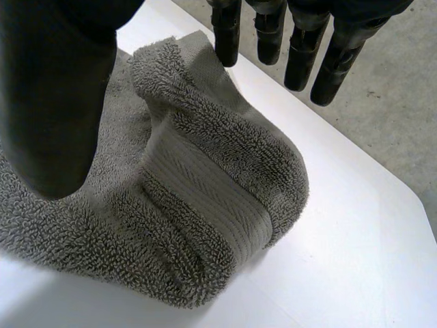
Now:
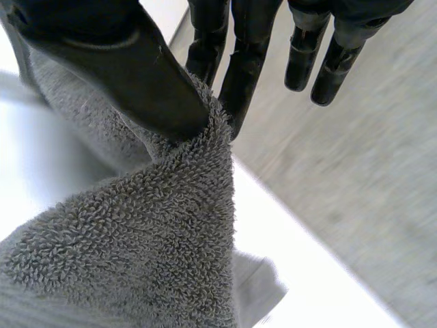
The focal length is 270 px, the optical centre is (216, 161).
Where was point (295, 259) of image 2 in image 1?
[252, 89]
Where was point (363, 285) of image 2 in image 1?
[313, 111]
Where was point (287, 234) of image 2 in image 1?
[244, 73]
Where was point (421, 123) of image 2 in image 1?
out of view
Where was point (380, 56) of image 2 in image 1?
out of view
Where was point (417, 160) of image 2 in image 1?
out of view
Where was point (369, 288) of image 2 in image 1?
[319, 113]
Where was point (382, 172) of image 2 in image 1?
out of view
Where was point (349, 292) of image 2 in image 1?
[301, 114]
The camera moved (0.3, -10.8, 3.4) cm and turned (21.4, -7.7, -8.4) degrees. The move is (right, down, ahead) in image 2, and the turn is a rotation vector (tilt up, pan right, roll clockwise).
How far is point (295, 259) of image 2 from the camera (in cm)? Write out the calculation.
Match in image 1: (252, 89)
Lens distortion: small
Without the rotation = (252, 89) rotated by (-21.4, 7.7, 8.4) degrees = (292, 200)
Shift in y = 200 - 259 = -59 px
Pixels from centre = 200 - 161 = 39 px
Depth = (focal length * move down - pixels from centre * move ahead) / shift = (270 * (-10.8) - 39 * 3.4) / (-59) = (-2916 - 132.6) / (-59) = -3048.6 / (-59) = 51.7 cm
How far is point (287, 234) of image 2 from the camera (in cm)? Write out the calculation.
Match in image 1: (244, 73)
Lens distortion: small
Without the rotation = (244, 73) rotated by (-21.4, 7.7, 8.4) degrees = (285, 183)
Shift in y = 183 - 234 = -51 px
Pixels from centre = 183 - 161 = 22 px
Depth = (focal length * move down - pixels from centre * move ahead) / shift = (270 * (-10.8) - 22 * 3.4) / (-51) = (-2916 - 74.8) / (-51) = -2990.8 / (-51) = 58.6 cm
